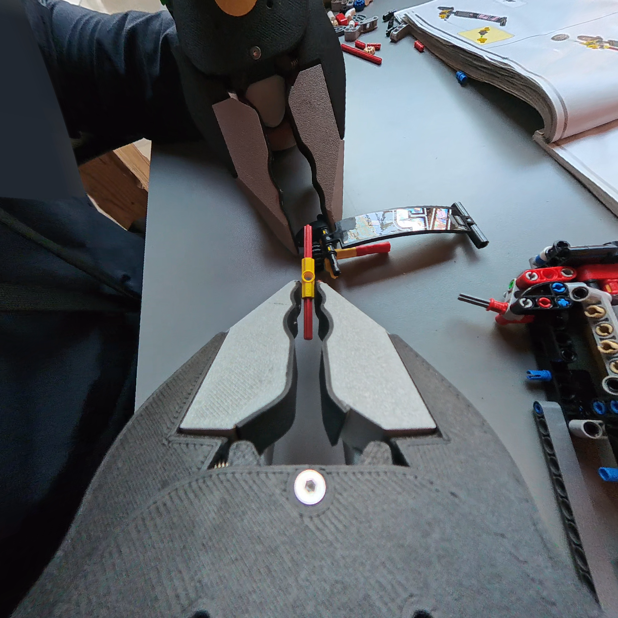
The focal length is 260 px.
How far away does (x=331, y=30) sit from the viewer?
0.147 metres

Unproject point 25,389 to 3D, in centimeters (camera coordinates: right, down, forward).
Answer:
(-18.4, 5.2, 16.8)

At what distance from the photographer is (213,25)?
0.140 metres

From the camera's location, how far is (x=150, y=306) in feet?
0.666

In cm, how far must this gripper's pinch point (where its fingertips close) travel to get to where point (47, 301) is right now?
18.3

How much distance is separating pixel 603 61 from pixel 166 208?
36.9 centimetres

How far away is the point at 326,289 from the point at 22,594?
1.131 feet

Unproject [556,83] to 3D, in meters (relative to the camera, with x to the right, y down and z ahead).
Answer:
(0.175, -0.160, 0.184)

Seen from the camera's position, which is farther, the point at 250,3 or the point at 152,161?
the point at 152,161

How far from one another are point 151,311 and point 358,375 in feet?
0.607

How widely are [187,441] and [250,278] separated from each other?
14.7cm

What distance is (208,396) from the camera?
72 millimetres

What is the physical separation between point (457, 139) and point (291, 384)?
25.0 centimetres

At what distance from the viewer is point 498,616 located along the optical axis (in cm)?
3.6

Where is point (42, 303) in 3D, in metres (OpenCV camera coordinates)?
(-0.182, -0.004, 0.176)

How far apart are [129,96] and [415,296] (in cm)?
32.5

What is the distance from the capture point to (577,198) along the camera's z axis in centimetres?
17.5

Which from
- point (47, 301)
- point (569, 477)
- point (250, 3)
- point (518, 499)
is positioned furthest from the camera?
point (47, 301)

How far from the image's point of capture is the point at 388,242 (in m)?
0.177

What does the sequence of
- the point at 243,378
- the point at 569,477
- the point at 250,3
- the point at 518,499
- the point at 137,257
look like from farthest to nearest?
the point at 137,257 > the point at 250,3 > the point at 569,477 > the point at 243,378 > the point at 518,499

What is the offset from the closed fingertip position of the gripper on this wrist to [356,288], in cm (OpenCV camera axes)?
(3.3, 0.0, 2.5)

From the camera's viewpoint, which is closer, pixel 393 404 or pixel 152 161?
pixel 393 404

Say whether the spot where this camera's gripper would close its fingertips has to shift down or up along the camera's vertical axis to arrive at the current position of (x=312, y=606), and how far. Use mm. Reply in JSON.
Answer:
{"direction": "down", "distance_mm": 57}

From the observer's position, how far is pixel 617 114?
183mm

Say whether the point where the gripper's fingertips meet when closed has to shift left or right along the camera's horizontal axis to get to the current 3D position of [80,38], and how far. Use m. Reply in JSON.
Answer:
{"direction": "left", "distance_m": 0.206}

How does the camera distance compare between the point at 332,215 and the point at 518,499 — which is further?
the point at 332,215

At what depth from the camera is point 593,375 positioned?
0.400 feet
